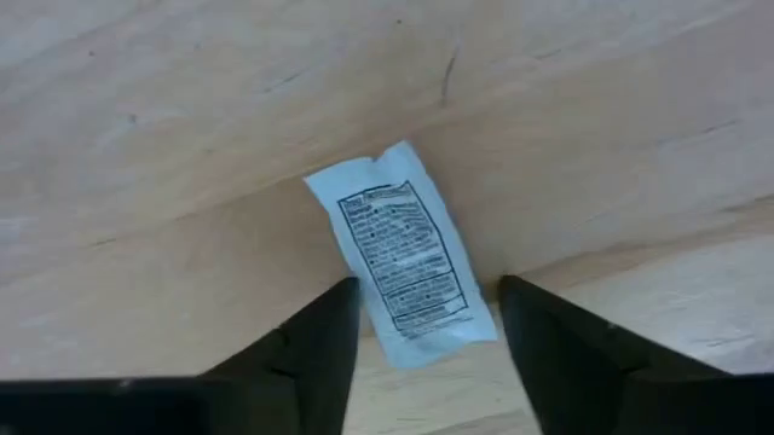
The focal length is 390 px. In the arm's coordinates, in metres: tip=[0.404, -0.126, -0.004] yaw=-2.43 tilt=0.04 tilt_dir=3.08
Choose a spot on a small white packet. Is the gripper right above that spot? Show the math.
Small white packet: pixel (377, 195)
Going straight down, the gripper lands at: (426, 289)
Error right in the picture ≈ -0.013 m
Error up in the picture ≈ 0.028 m
Picture right, in the arm's axes = (cos(yaw), sin(yaw)) = (cos(-2.43), sin(-2.43)) = (-0.757, -0.653)
Picture up, in the arm's axes = (-sin(yaw), cos(yaw)) = (0.653, -0.757)
Move = error right × picture right + error up × picture up = -0.013 × (-0.757, -0.653) + 0.028 × (0.653, -0.757) = (0.028, -0.013) m
New position = tip + move = (0.404, -0.126) + (0.028, -0.013) = (0.432, -0.139) m
Distance to move = √(0.028² + (-0.013)²) = 0.031 m
Lined up (within 0.02 m)? 0.031 ≥ 0.02, so no
